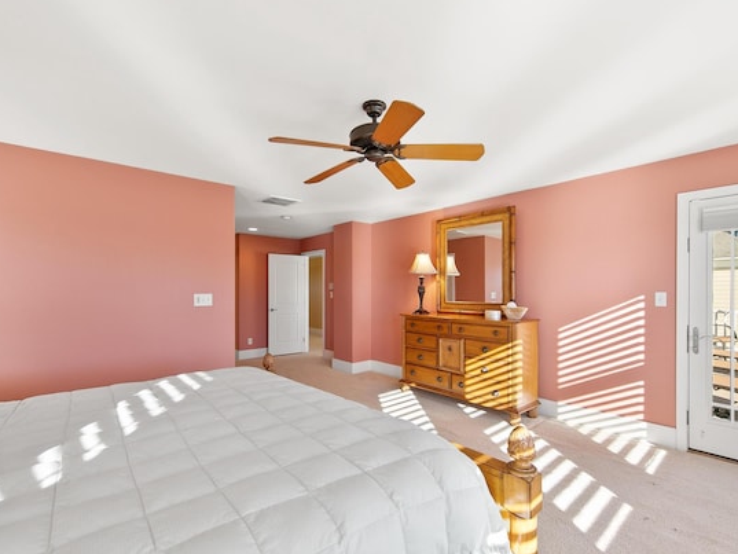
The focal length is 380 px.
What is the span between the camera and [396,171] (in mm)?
2374

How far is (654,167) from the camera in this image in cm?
313

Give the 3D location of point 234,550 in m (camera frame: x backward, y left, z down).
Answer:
(-0.82, 0.30, 0.61)

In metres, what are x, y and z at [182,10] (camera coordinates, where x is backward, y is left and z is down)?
(-1.54, 0.75, -1.07)

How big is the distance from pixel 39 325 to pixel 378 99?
3.05m

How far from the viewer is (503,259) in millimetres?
4045

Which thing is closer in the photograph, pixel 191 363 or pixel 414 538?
pixel 414 538

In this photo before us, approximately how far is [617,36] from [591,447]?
9.16 ft

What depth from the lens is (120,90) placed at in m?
2.12

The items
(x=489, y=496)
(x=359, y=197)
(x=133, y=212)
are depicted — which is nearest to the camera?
(x=489, y=496)

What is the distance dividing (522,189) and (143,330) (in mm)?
3902

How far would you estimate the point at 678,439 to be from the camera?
2921 mm

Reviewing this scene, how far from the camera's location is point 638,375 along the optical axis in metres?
3.15

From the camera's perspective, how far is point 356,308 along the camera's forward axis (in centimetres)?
555

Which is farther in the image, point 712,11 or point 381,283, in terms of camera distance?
point 381,283

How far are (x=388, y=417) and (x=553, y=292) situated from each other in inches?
109

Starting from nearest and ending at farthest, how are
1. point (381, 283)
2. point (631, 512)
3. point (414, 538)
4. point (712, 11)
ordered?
point (414, 538) → point (712, 11) → point (631, 512) → point (381, 283)

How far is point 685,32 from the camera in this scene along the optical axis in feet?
5.36

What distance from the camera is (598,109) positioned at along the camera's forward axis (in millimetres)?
2273

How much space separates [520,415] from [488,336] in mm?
822

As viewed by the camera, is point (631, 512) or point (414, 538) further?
point (631, 512)

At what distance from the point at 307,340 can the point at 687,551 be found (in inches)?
243

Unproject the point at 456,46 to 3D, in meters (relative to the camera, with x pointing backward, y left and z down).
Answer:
(-1.74, -0.40, -1.04)
